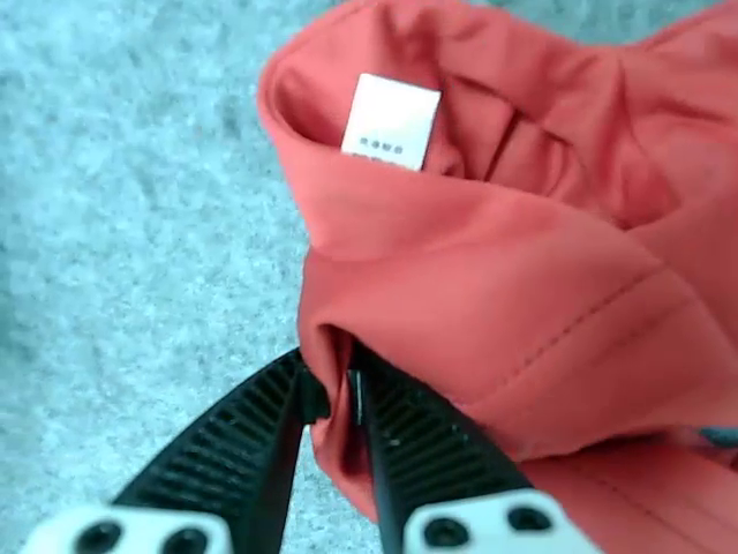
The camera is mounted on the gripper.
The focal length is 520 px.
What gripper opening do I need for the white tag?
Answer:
about 1.7 cm
